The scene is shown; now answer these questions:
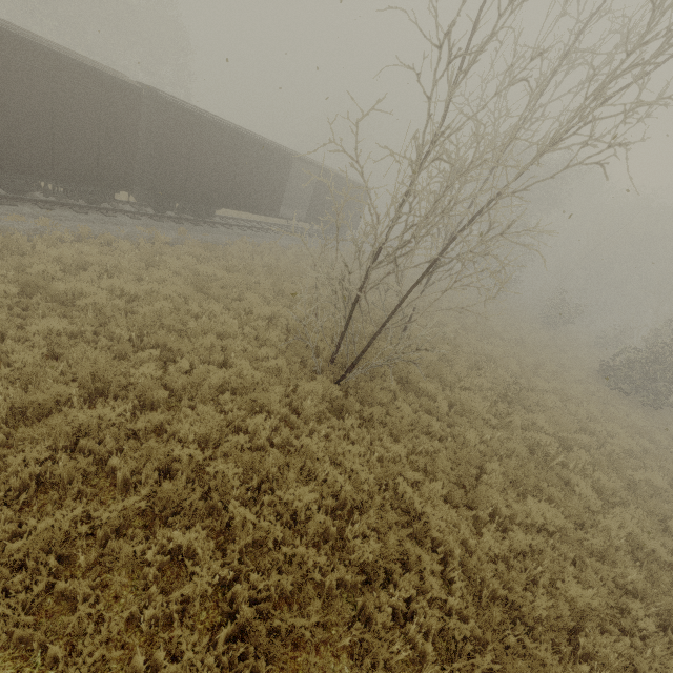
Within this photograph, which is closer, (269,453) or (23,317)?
(269,453)

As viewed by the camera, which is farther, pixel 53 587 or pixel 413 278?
pixel 413 278

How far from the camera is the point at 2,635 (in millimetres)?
3189

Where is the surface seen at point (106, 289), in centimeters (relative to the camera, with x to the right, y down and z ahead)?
(-633, -129, 927)

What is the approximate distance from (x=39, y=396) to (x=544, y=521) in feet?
30.6

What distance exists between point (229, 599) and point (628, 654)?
6.08 meters

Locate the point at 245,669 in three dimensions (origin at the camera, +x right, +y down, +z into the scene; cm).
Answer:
(-95, 346, 350)

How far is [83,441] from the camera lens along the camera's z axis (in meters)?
5.14

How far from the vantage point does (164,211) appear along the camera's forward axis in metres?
15.9

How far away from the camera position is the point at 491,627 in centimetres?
479

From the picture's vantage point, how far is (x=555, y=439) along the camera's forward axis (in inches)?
428

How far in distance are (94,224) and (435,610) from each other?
15.4 metres

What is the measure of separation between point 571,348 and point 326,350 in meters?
22.8

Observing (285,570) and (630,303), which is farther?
(630,303)

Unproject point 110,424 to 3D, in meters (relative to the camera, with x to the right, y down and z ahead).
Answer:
(-3.77, 1.47, 5.62)

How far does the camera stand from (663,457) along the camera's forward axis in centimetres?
1145

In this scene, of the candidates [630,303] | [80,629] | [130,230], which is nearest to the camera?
[80,629]

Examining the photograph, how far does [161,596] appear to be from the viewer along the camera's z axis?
3730mm

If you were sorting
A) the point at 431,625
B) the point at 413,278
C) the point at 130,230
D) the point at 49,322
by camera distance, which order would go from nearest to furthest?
1. the point at 431,625
2. the point at 49,322
3. the point at 130,230
4. the point at 413,278

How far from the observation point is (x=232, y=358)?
332 inches

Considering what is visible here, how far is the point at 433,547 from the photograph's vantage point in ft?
19.5

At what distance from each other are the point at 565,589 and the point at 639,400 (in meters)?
16.5
